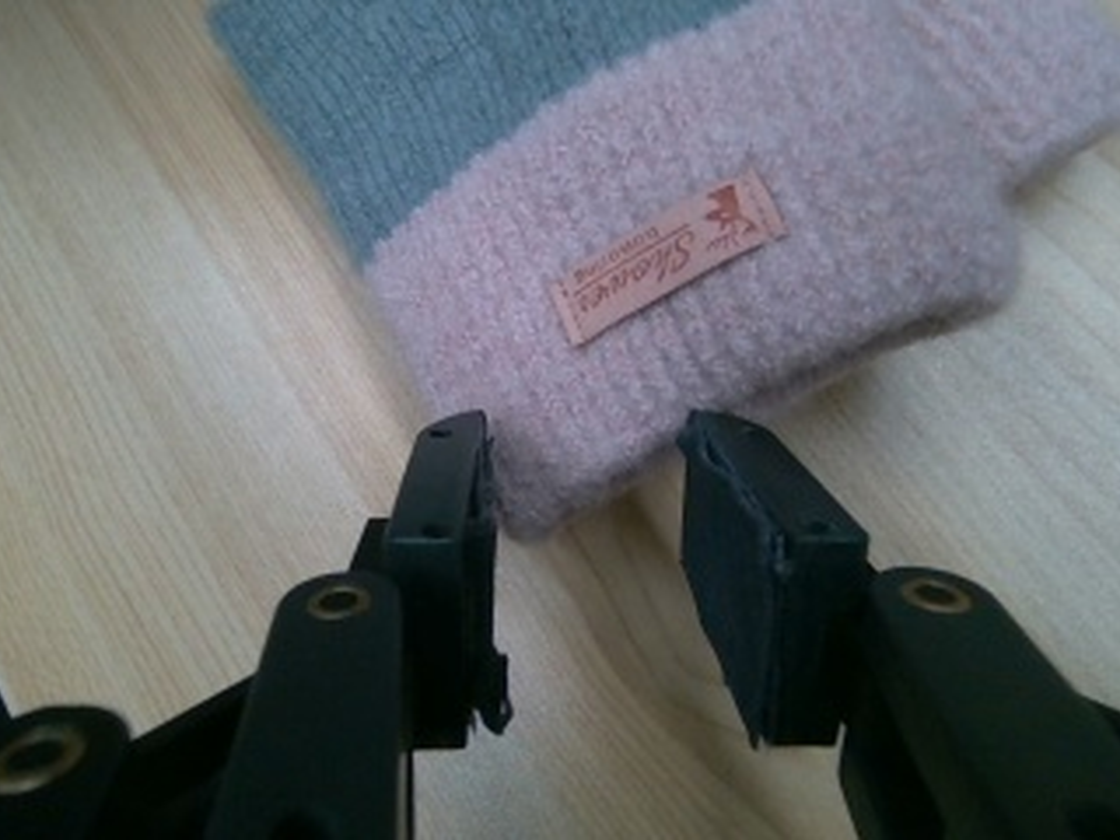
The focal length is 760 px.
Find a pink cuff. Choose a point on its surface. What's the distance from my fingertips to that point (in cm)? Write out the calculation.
Where the fingertips would meet: pixel (583, 464), depth ≈ 11.2 cm
Pink cuff: pixel (764, 229), depth ≈ 10.5 cm
Forward = object depth - fingertip depth = 10.5 - 11.2 = -0.7 cm
Right of the fingertips ≈ 2.5 cm
Down from the fingertips ≈ -3.3 cm
Total distance = √(forward² + right² + down²) = √((-0.7)² + 2.5² + (-3.3)²) = 4.2 cm
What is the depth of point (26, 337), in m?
0.16
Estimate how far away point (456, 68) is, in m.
0.13
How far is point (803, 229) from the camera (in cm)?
10.4
